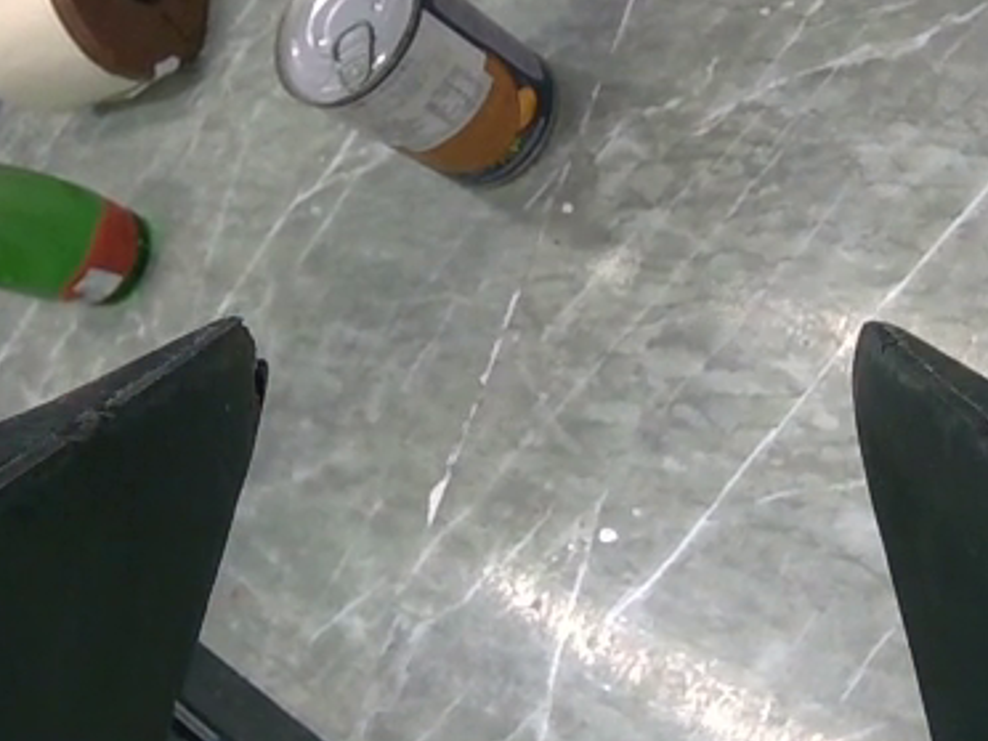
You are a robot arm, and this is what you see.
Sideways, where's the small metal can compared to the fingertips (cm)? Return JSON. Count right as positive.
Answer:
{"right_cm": -7.5}
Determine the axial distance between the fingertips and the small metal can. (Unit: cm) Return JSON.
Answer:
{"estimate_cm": 22.5}
